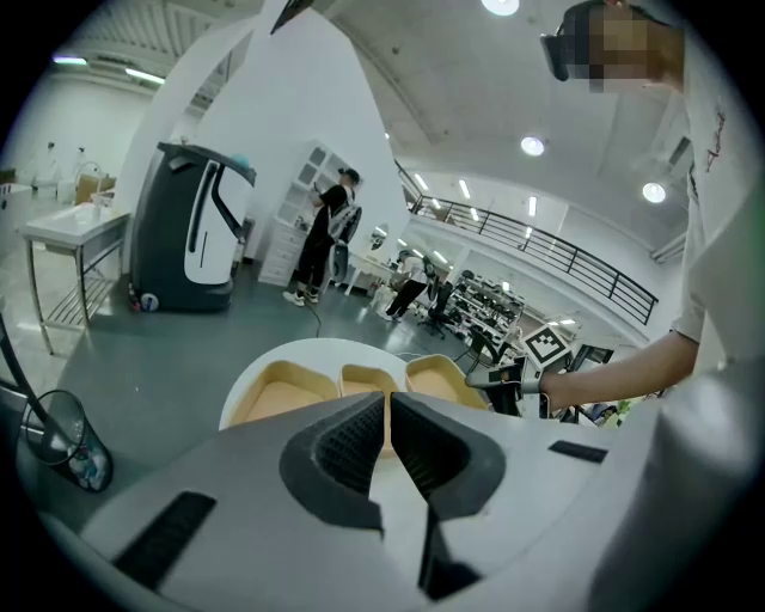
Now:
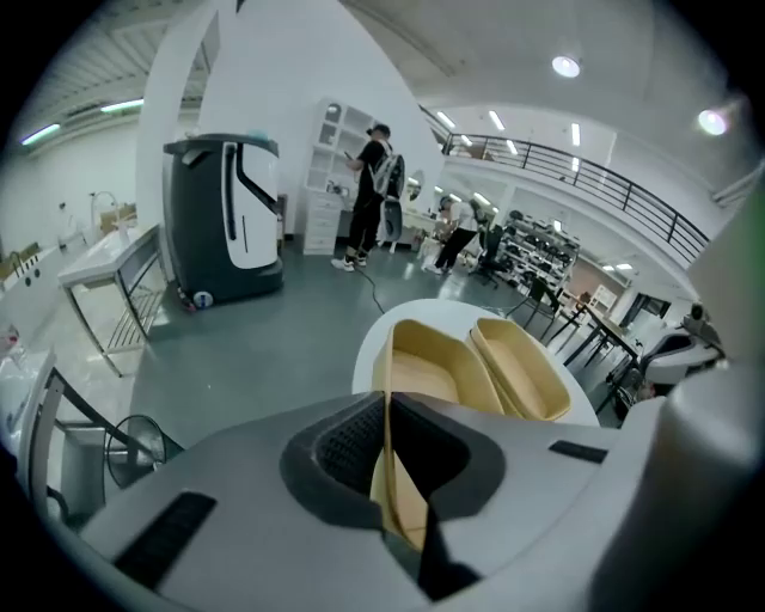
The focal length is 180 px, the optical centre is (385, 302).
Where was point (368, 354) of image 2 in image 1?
[256, 369]
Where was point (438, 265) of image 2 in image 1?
[389, 313]
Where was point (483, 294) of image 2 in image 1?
[430, 344]
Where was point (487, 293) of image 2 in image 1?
[434, 343]
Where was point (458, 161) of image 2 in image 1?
[422, 221]
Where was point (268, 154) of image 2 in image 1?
[244, 181]
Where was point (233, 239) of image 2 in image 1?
[192, 251]
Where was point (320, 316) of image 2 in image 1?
[259, 344]
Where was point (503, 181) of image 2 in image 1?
[460, 243]
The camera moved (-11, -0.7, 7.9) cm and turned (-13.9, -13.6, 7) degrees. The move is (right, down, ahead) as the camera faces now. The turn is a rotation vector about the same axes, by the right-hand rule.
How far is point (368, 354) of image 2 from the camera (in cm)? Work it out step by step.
In image 1: (256, 369)
Lens distortion: too large to triangulate
Depth by eye ≈ 23.1 cm
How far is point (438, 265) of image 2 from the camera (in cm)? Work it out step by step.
In image 1: (389, 313)
Lens distortion: small
Without the rotation = (389, 313) rotated by (13.9, 13.6, -7) degrees = (432, 265)
Parallax in x = 432 - 438 = -6 px, too small to triangulate
Depth by eye ≈ 297.1 cm
